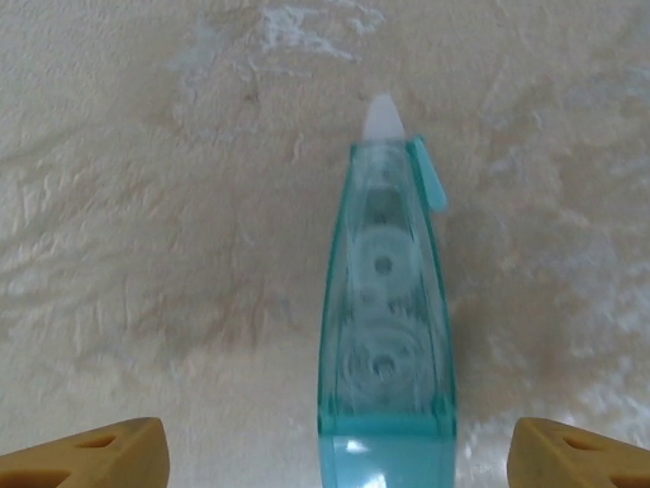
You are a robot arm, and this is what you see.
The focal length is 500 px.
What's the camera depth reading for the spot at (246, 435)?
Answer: 116 millimetres.
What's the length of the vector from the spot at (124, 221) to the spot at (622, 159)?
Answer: 105 millimetres.
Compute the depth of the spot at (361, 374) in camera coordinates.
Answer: 94 millimetres.
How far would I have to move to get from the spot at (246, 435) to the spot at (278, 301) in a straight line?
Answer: 34 millimetres.
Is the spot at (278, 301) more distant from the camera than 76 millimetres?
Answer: Yes.
